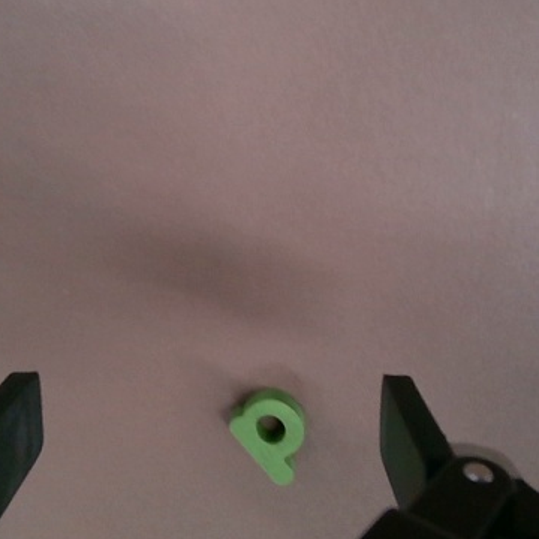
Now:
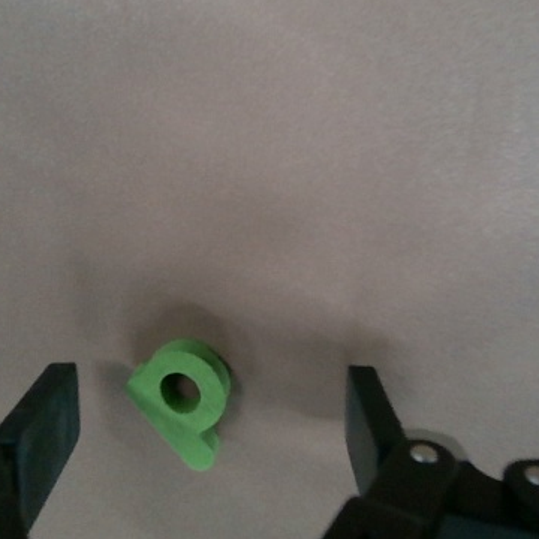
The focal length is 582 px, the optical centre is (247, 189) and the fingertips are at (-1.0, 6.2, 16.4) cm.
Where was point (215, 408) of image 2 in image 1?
[296, 439]
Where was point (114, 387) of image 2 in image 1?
[218, 424]
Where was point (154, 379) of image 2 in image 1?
[251, 420]
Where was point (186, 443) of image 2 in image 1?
[273, 466]
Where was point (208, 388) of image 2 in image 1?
[292, 425]
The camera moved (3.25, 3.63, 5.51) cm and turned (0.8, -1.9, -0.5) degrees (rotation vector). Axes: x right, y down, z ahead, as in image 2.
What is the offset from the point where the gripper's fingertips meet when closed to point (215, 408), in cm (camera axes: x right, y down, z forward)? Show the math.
Match in image 1: (296, 439)
Lens distortion: small
With the camera's turn undone = (296, 439) rotated by (-0.8, 1.9, 0.5) degrees = (314, 450)
Shift in x = 314 - 215 = 99 px
Pixels from centre = 314 - 247 = 67 px
Depth = (focal length * move right - pixels from centre * move ahead) / shift = (582 * 3.25 - 67 * 5.51) / 99 = (1891.5 - 369.17) / 99 = 1522.33 / 99 = 15.4 cm
Right of the camera = (x - centre x) * depth / focal length = (215 - 247) * 15.4 / 582 = -0.8 cm
Down from the camera = (y - centre y) * depth / focal length = (408 - 189) * 15.4 / 582 = 5.8 cm
From the fingertips = (right, down, depth) - fingertips = (-0.8, 5.8, 15.4) - (-1.0, 6.2, 16.4) = (0.2, -0.4, -1.0) cm
Between the fingers? yes
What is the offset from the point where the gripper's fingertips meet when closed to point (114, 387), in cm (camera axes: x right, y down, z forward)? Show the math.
Match in image 1: (218, 424)
Lens distortion: small
With the camera's turn undone = (218, 424) rotated by (-0.8, 1.9, 0.5) degrees = (235, 433)
Shift in x = 235 - 114 = 121 px
Pixels from centre = 235 - 247 = -12 px
Depth = (focal length * move right - pixels from centre * move ahead) / shift = (582 * 3.25 - (-12) * 5.51) / 121 = (1891.5 - (-66.12)) / 121 = 1957.62 / 121 = 16.2 cm
Right of the camera = (x - centre x) * depth / focal length = (114 - 247) * 16.2 / 582 = -3.7 cm
Down from the camera = (y - centre y) * depth / focal length = (387 - 189) * 16.2 / 582 = 5.5 cm
From the fingertips = (right, down, depth) - fingertips = (-3.7, 5.5, 16.2) - (-1.0, 6.2, 16.4) = (-2.7, -0.7, -0.2) cm
Between the fingers? maybe
